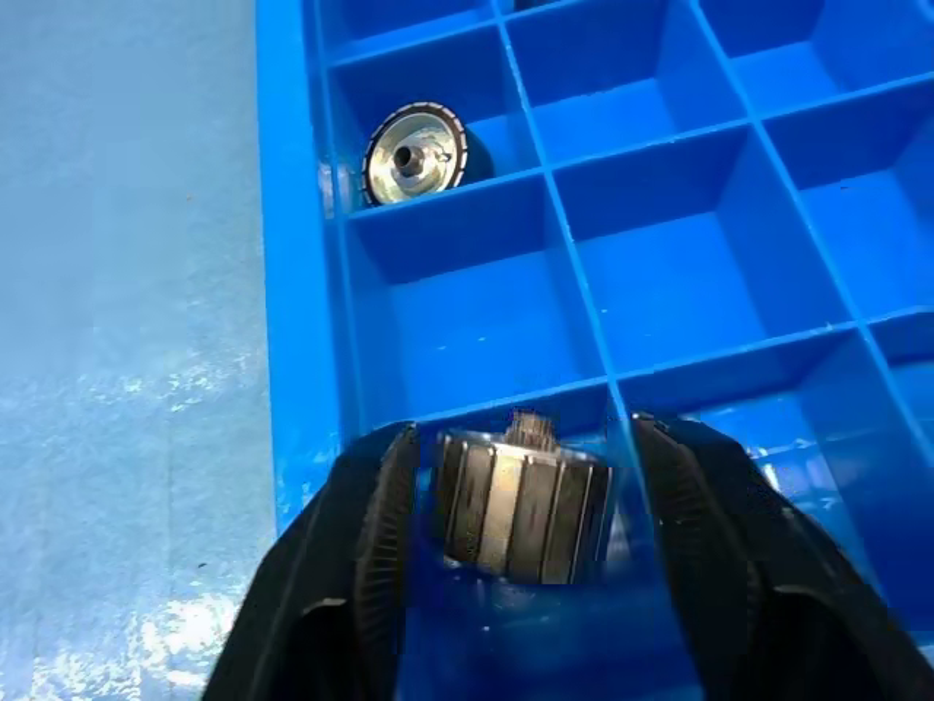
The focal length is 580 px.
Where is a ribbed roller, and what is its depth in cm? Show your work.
Pixel: (527, 503)
Opposite edges: (433, 494), (610, 502)
Size in pixels = √((610 − 433)² + (502 − 494)²) = 177 px
Physical size ≈ 3.4 cm
Depth = focal length × physical size ÷ size in pixels = 580 × 3.4 ÷ 177 = 11.1 cm
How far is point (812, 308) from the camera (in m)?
0.121
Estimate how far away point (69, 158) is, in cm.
22.4
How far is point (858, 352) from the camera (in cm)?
10.7
